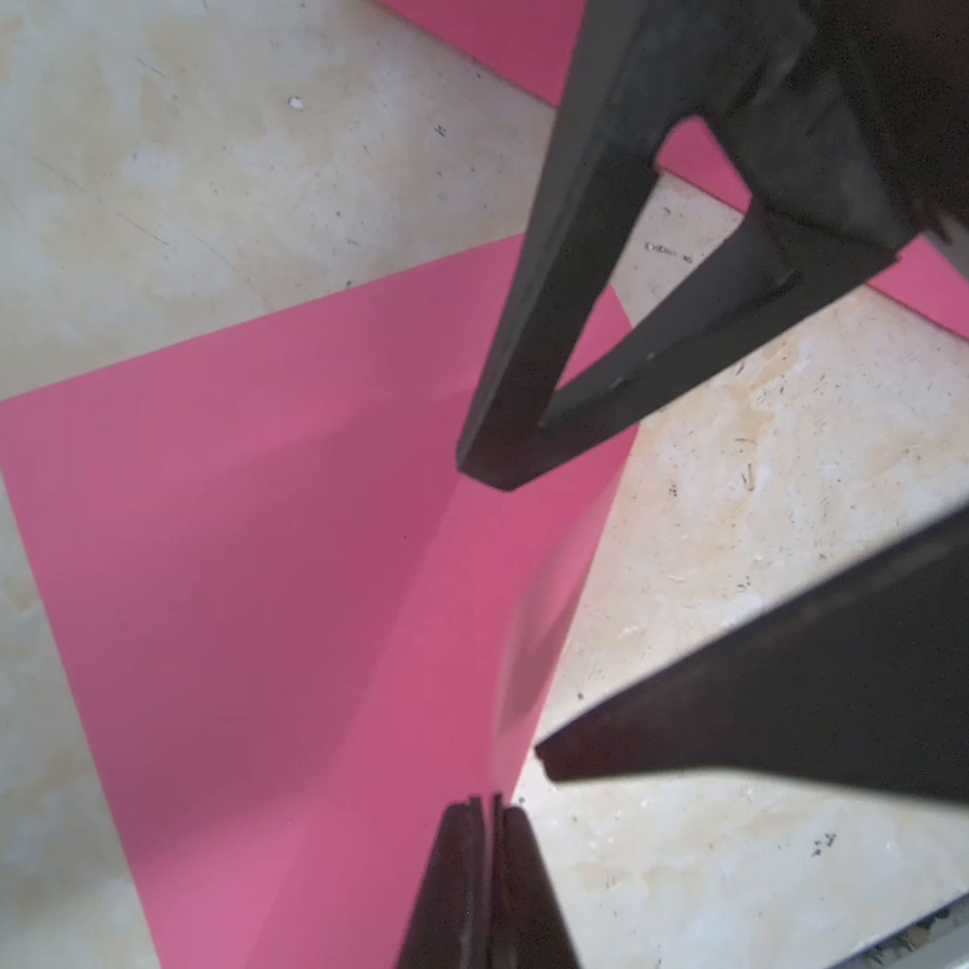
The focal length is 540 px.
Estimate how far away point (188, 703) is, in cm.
15.5
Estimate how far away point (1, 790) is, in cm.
15.0
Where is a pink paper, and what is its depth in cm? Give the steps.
Pixel: (260, 545)
Endpoints: (81, 722), (594, 555)
Apparent span = √((594 − 81)² + (722 − 555)²) = 539 px
Actual span ≈ 15.5 cm
Depth = focal length × actual span / apparent span = 540 × 15.5 / 539 = 15.5 cm
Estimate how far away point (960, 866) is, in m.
0.17
